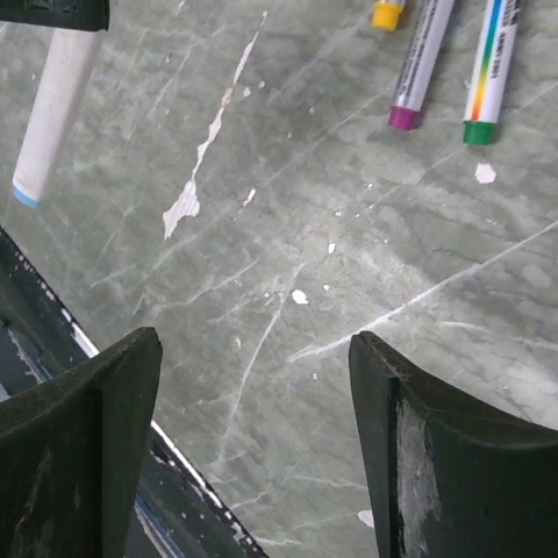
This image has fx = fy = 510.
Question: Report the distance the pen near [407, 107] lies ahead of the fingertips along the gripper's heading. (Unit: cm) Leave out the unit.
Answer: 8.0

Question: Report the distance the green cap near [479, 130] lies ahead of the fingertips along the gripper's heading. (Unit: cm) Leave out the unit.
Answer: 6.4

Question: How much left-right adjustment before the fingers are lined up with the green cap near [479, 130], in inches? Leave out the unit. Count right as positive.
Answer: 2.9

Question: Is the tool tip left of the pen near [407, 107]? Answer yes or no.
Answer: yes

